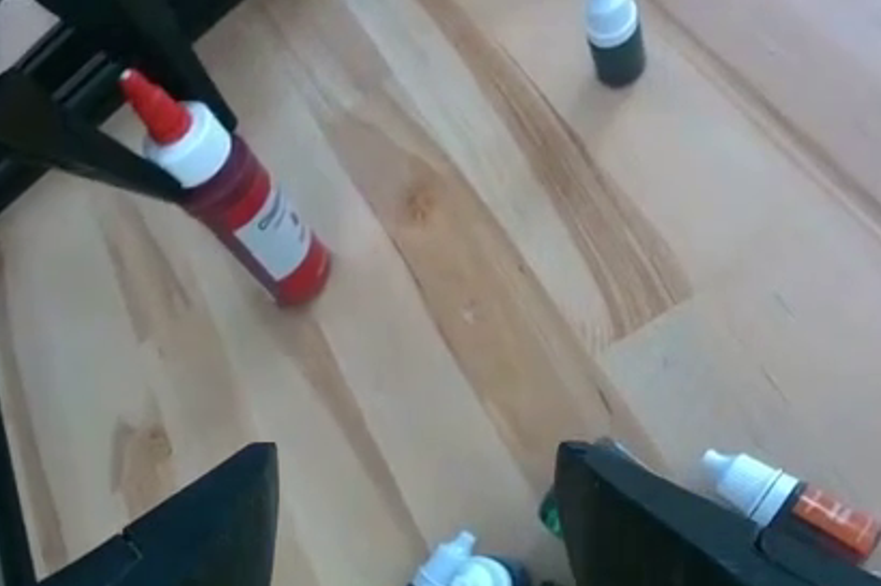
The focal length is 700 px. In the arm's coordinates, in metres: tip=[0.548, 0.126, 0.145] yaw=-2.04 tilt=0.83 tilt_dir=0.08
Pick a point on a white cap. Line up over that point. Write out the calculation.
White cap: at (748, 481)
Going straight down, the gripper lands at: (622, 543)
Error right in the picture ≈ 0.039 m
Error up in the picture ≈ 0.015 m
Picture right, in the arm's axes = (cos(yaw), sin(yaw)) = (cos(-2.04), sin(-2.04)) = (-0.452, -0.892)
Picture up, in the arm's axes = (-sin(yaw), cos(yaw)) = (0.892, -0.452)
Move = error right × picture right + error up × picture up = 0.039 × (-0.452, -0.892) + 0.015 × (0.892, -0.452) = (-0.004, -0.042) m
New position = tip + move = (0.548, 0.126) + (-0.004, -0.042) = (0.544, 0.084) m
Length of the move = √((-0.004)² + (-0.042)²) = 0.042 m
Lined up to begin with (within 0.02 m)? 0.042 ≥ 0.02, so no
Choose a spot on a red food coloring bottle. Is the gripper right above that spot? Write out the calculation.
Red food coloring bottle: at (233, 200)
Going straight down, the gripper lands at: (622, 543)
Error right in the picture ≈ -0.105 m
Error up in the picture ≈ 0.116 m
Picture right, in the arm's axes = (cos(yaw), sin(yaw)) = (cos(-2.04), sin(-2.04)) = (-0.452, -0.892)
Picture up, in the arm's axes = (-sin(yaw), cos(yaw)) = (0.892, -0.452)
Move = error right × picture right + error up × picture up = -0.105 × (-0.452, -0.892) + 0.116 × (0.892, -0.452) = (0.151, 0.041) m
New position = tip + move = (0.548, 0.126) + (0.151, 0.041) = (0.699, 0.167) m
Length of the move = √(0.151² + 0.041²) = 0.156 m
Lined up (within 0.02 m)? 0.156 ≥ 0.02, so no
